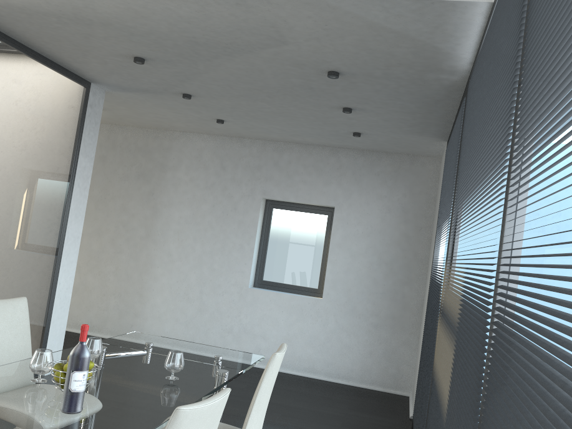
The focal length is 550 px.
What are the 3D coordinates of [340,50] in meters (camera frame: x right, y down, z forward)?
(0.33, -1.01, 3.39)

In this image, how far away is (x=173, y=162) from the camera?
7.00 meters

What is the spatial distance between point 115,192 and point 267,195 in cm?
202

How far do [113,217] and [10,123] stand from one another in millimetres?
2990

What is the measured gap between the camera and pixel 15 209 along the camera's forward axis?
4394mm

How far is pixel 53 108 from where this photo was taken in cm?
467

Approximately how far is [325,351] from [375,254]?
1273 mm

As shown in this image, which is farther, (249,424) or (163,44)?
(163,44)

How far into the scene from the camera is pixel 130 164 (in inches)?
281

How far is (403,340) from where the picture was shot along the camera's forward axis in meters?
6.22

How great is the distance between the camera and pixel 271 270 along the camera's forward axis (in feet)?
22.4

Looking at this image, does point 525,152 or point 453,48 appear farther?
point 453,48

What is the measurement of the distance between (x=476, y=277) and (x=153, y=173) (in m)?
5.57

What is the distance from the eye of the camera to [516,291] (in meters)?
1.17

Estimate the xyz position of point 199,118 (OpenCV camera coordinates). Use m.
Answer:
(-0.95, -1.05, 6.04)

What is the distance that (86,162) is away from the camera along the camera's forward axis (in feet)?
17.1

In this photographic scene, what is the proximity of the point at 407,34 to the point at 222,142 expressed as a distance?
415 cm

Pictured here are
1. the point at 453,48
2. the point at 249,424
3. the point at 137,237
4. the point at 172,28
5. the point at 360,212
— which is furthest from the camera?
the point at 137,237

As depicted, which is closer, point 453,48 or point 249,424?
point 249,424

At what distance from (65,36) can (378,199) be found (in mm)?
3794

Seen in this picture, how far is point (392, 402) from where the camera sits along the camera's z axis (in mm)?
5783

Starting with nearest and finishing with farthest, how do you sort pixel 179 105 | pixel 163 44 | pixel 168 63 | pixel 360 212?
1. pixel 163 44
2. pixel 168 63
3. pixel 179 105
4. pixel 360 212

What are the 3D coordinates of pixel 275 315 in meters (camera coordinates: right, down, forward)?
(-0.12, 1.20, 6.56)
